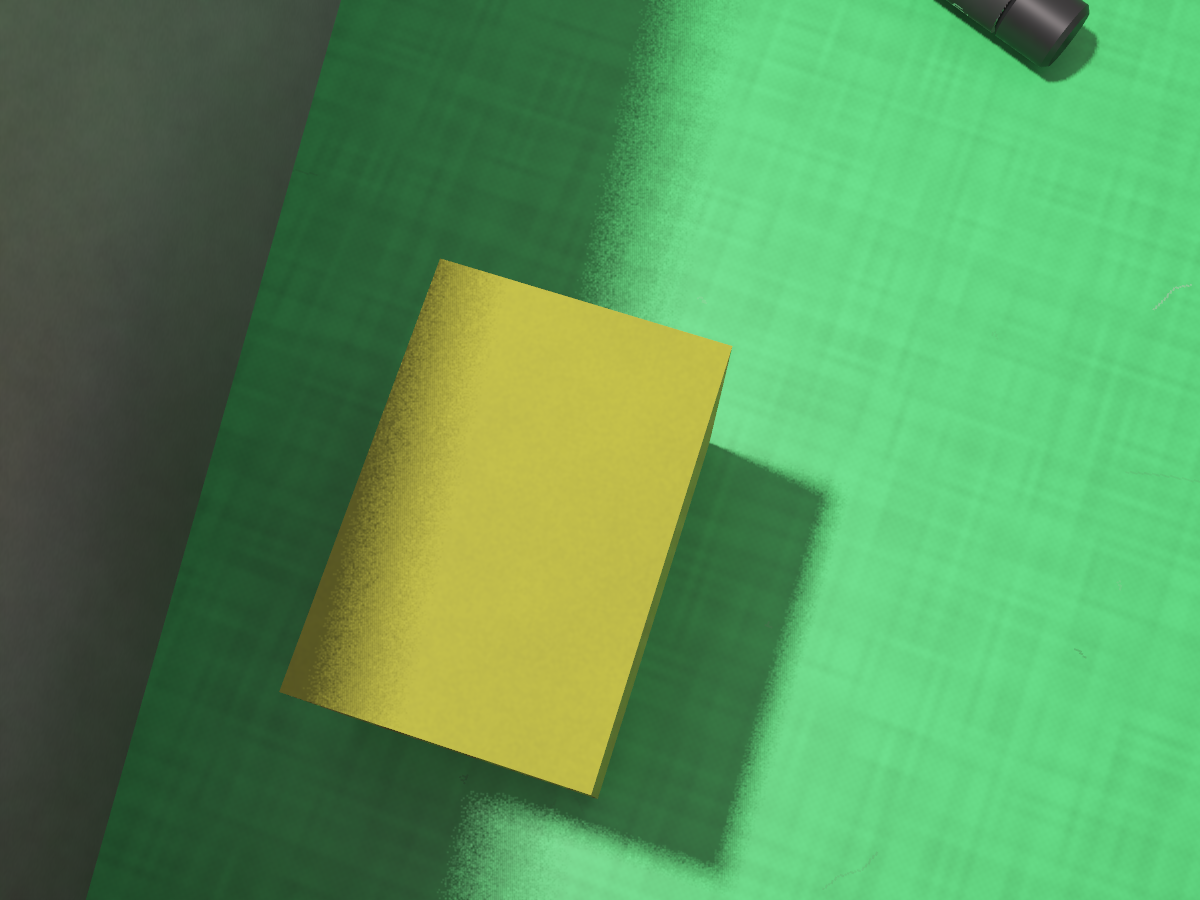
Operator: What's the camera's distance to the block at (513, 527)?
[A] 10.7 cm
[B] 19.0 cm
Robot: B
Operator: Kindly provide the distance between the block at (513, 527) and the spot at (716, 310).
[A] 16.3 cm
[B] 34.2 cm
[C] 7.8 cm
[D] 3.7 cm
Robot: C
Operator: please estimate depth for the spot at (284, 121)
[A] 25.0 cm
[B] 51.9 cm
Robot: A
